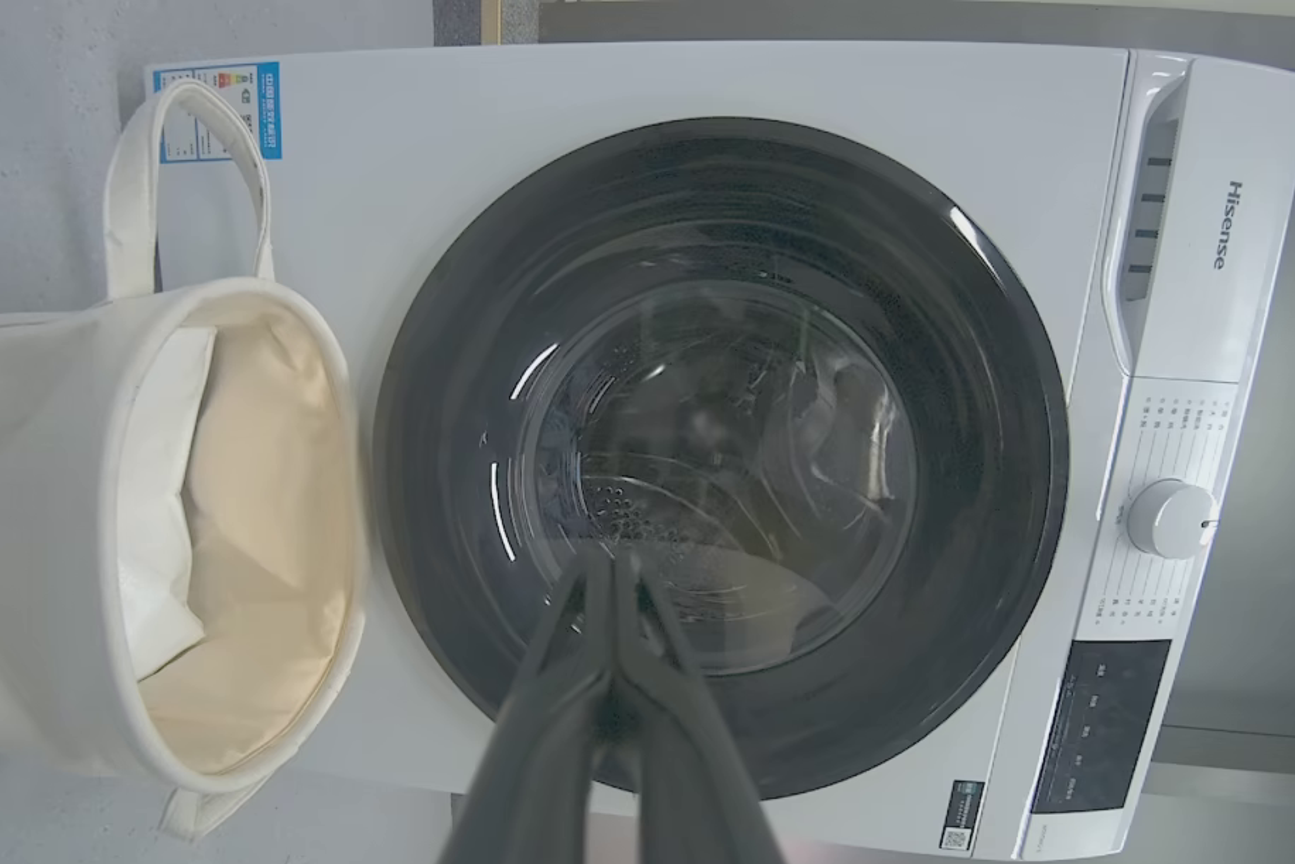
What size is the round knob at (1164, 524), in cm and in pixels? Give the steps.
Physical size ≈ 5.3 cm
Edge pixels: (1155, 554), (1180, 479)
Size in the image = √((1180 - 1155)² + (554 - 479)²) = 79 px
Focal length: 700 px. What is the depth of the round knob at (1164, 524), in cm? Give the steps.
Distance from the camera = focal length · physical size / size in the image = 700 · 5.3 / 79 = 47.0 cm
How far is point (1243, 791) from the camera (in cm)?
141.7
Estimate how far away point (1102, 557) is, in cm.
48.7
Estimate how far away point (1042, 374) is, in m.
0.43
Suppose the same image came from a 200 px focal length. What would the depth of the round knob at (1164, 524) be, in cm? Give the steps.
Distance from the camera = focal length · physical size / size in the image = 200 · 5.3 / 79 = 13.4 cm
